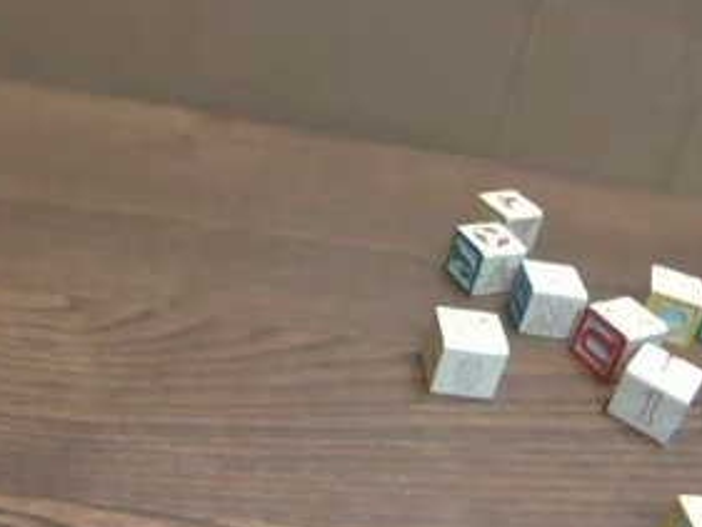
> Scanning the image like a line of Arabic text, which would you come to first, the red-faced cube at (620, 323) or the animal cube at (465, 348)? Answer in JSON.
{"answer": "the red-faced cube"}
> Would shoving the line-drawing cube at (548, 290) rightward bring it closer to the middle of the picture? Answer in JSON.
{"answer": "no"}
> Would pulling the red-faced cube at (620, 323) toward the animal cube at (465, 348) mean dragging it to the right in the image? Answer in JSON.
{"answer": "no"}
